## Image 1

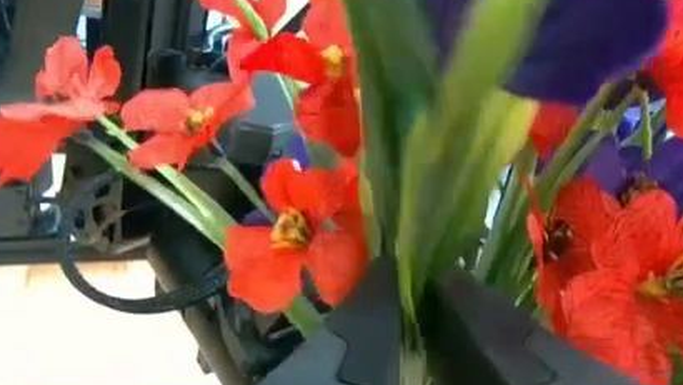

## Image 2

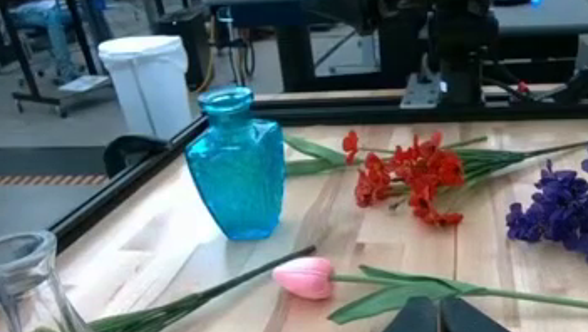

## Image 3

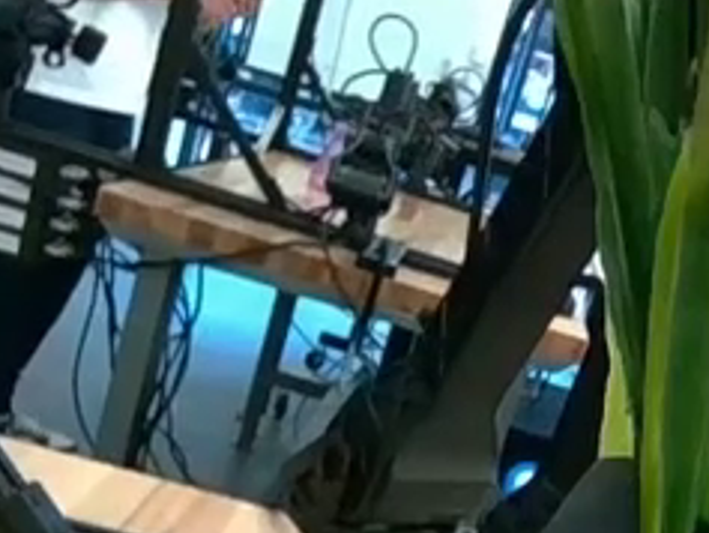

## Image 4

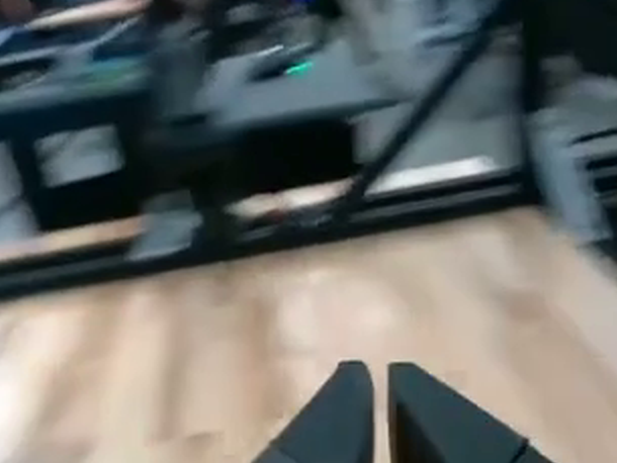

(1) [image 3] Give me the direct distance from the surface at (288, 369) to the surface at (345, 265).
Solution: The estimated distance from the surface at (345, 265) to the surface at (288, 369) is 144.1 centimeters.
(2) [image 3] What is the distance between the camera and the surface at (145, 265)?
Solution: Relative to the camera, the surface at (145, 265) sits at a depth of 166.4 centimeters.
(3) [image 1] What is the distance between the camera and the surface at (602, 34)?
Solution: The estimated depth of the surface at (602, 34) from the camera is 8.0 centimeters.
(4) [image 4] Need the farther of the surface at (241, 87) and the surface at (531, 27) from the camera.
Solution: Of the surface at (241, 87) and the surface at (531, 27), the one farther from the camera is the surface at (241, 87).
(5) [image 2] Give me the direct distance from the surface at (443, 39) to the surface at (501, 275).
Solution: Measured point to point, the surface at (443, 39) and the surface at (501, 275) are 38.5 centimeters apart.
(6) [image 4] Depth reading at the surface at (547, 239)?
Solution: The distance between the camera and the surface at (547, 239) comes out to 65.4 centimeters.
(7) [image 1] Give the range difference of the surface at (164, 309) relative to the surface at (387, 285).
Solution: The front-to-back separation from the surface at (387, 285) back to the surface at (164, 309) is 15.1 centimeters.
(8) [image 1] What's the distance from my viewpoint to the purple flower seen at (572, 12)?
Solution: As far as I can tell, the purple flower seen at (572, 12) is 8.0 centimeters from the camera.
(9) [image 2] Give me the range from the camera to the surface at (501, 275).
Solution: From where the picture was taken, the surface at (501, 275) is about 38.1 centimeters away.
